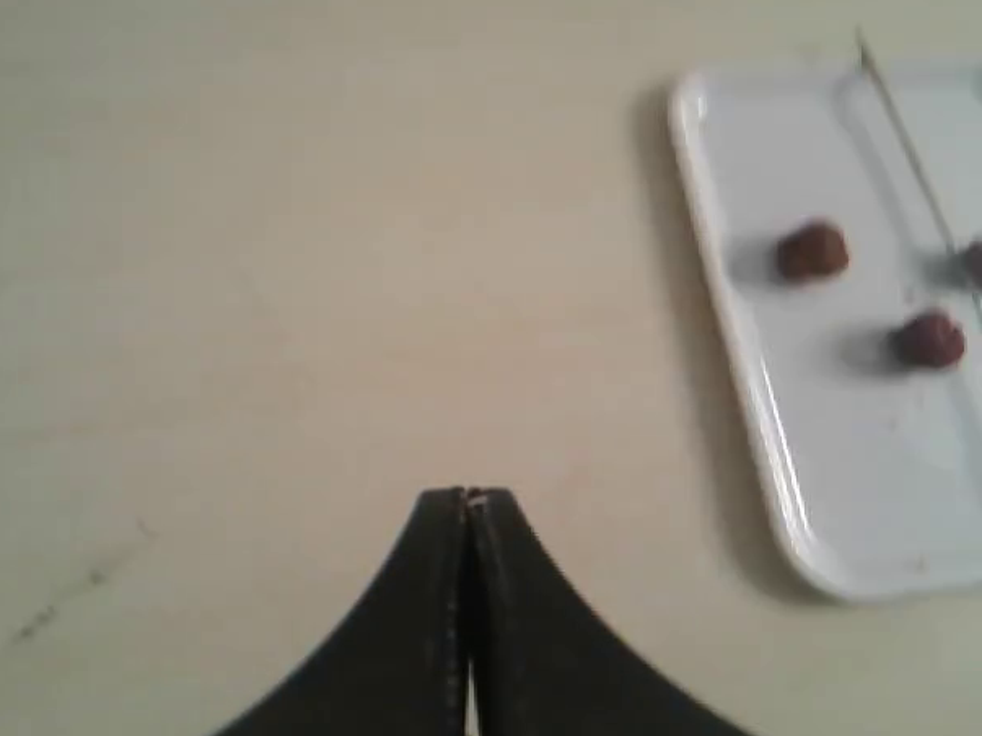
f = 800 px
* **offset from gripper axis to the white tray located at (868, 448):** right by 7 inches, then down by 4 inches
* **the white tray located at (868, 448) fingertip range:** 11 inches
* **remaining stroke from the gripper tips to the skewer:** 14 inches
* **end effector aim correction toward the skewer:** right by 9 inches, then up by 2 inches
